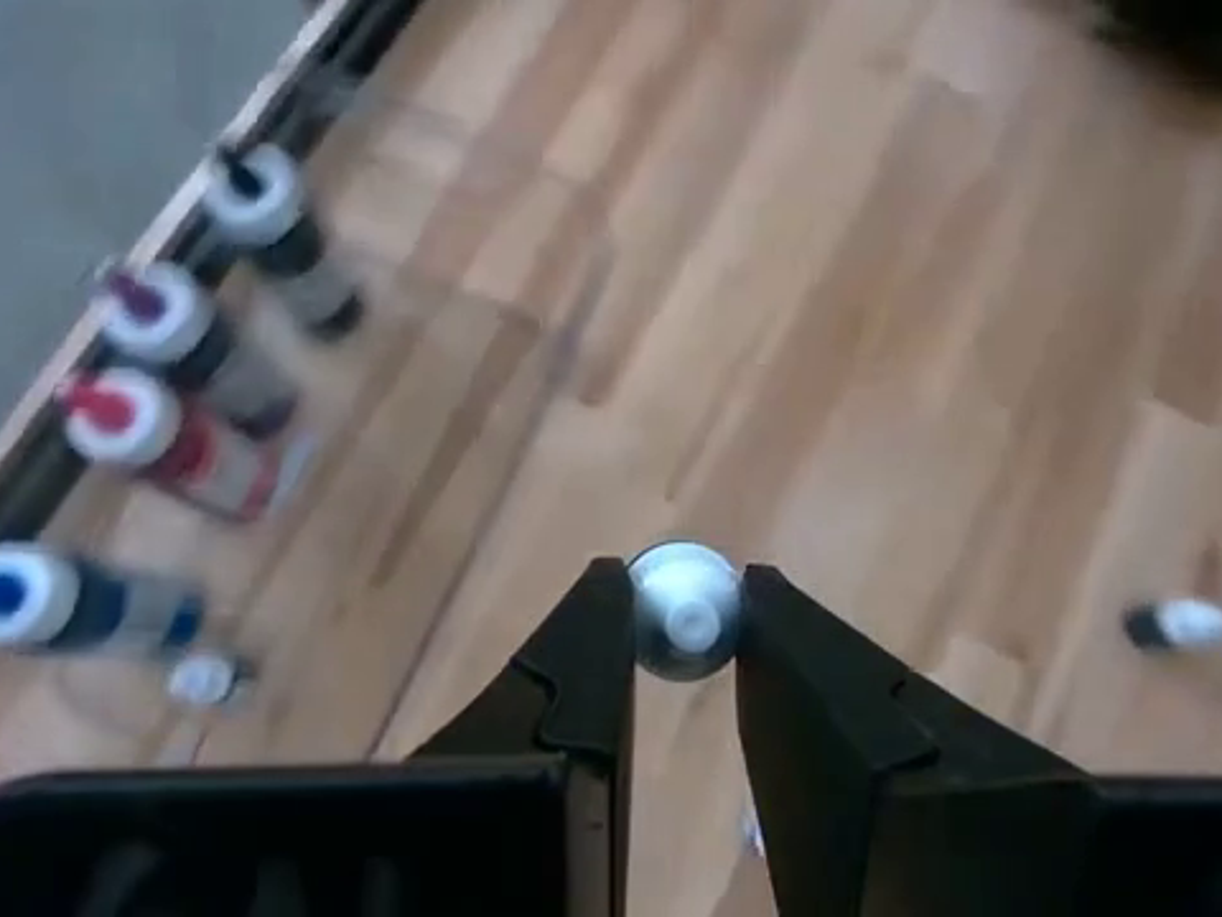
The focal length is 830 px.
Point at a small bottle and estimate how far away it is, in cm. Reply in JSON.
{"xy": [688, 612], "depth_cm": 9.8}
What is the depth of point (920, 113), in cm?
42.2
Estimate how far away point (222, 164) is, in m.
0.285
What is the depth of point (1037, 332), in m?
0.394
